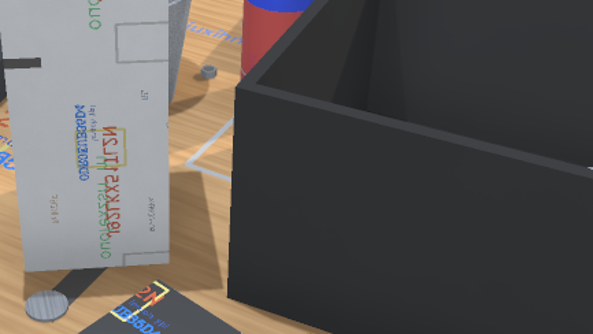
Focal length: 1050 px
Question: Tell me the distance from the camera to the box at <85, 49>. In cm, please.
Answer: approximately 45.1 centimeters

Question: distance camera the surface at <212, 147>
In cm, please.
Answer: approximately 62.0 centimeters

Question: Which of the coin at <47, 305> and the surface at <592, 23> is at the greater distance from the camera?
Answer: the surface at <592, 23>

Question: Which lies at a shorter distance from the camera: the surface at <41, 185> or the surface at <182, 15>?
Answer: the surface at <41, 185>

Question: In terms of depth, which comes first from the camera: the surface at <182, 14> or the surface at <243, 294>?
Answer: the surface at <243, 294>

